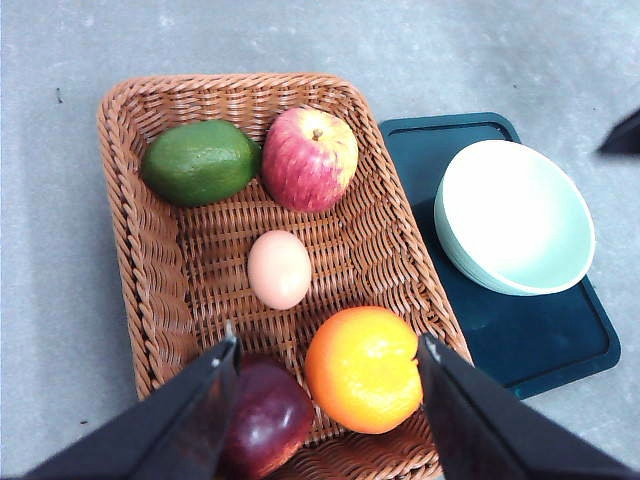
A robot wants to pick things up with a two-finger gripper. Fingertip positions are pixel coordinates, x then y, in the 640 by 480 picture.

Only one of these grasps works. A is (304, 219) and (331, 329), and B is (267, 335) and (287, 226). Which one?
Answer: B

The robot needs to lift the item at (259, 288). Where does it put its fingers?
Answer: [[231, 274], [318, 280]]

